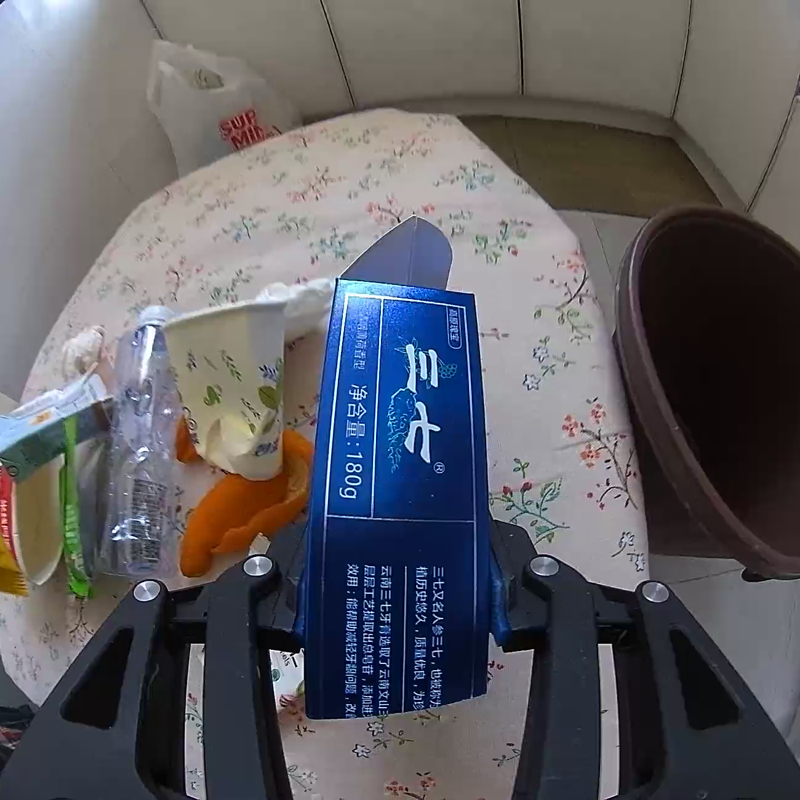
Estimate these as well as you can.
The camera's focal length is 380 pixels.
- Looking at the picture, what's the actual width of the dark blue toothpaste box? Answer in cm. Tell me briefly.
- Around 4.2 centimeters across.
